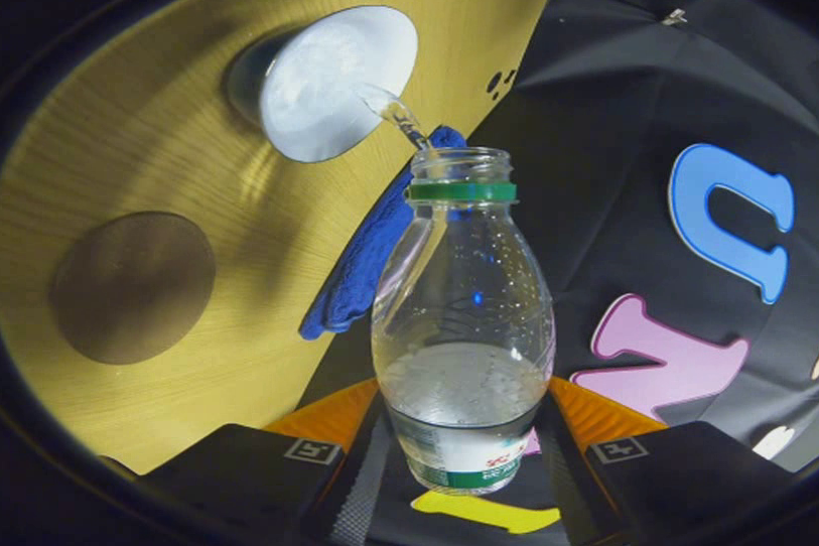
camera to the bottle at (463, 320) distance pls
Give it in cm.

~9.6 cm

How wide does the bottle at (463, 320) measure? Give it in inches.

~2.4 in

